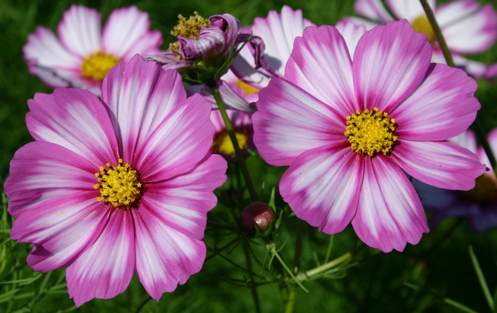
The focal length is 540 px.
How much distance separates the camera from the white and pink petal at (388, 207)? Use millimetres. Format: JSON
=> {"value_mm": 166}
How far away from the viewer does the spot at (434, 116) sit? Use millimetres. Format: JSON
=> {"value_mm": 170}
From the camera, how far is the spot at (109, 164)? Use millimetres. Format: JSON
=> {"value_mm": 180}
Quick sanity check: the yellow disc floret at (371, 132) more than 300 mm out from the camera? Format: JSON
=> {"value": false}
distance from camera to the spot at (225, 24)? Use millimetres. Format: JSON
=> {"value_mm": 179}
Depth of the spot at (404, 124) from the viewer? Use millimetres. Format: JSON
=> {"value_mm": 178}
